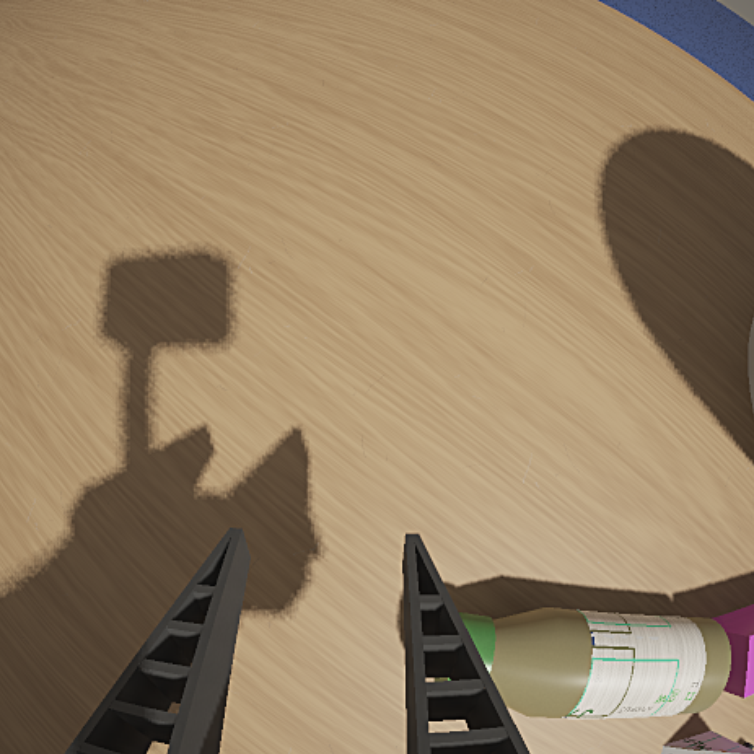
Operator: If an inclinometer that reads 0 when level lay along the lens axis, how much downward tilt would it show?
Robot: 72°.
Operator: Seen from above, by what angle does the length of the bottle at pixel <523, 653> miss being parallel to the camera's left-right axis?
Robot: 12°.
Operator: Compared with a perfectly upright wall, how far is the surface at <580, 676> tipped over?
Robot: 87°.
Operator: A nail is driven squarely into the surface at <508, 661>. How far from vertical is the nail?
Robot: 22°.
